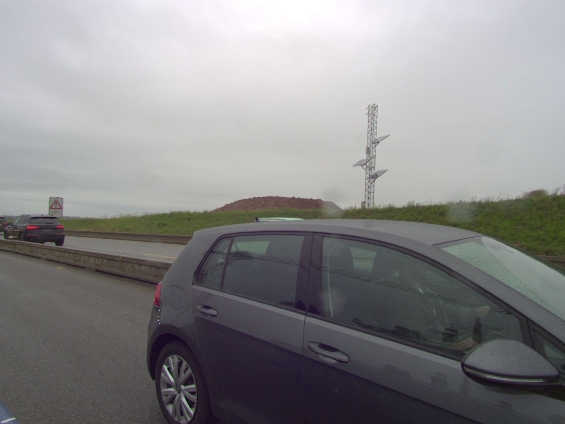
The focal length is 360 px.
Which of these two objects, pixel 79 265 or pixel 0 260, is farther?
pixel 0 260

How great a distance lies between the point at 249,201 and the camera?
46.4m

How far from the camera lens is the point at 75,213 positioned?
36.5 metres

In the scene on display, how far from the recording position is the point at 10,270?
996 centimetres

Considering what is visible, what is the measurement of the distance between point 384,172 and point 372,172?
3.87 ft

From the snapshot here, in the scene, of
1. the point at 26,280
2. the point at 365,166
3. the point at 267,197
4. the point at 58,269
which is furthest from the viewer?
the point at 267,197

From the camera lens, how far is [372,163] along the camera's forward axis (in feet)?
112

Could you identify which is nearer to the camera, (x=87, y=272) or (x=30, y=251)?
(x=87, y=272)

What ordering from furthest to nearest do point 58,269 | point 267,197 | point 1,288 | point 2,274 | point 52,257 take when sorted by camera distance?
1. point 267,197
2. point 52,257
3. point 58,269
4. point 2,274
5. point 1,288

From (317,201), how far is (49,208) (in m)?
29.6

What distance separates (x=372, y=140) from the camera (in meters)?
34.4

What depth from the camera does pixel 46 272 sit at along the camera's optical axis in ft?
30.8

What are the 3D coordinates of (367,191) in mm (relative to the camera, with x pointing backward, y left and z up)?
(-34485, -8086, 1892)

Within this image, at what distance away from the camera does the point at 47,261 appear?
477 inches

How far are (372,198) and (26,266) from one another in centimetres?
2871

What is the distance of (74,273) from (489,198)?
1914 cm

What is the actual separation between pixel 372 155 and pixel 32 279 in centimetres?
3079

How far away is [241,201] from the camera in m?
48.5

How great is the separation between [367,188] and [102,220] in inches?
1358

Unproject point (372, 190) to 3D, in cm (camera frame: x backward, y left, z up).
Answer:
(-3420, -844, 199)

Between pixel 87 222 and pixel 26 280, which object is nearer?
pixel 26 280

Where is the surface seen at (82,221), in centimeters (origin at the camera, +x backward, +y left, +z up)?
(-4870, 2788, -130)

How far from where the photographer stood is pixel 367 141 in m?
34.7
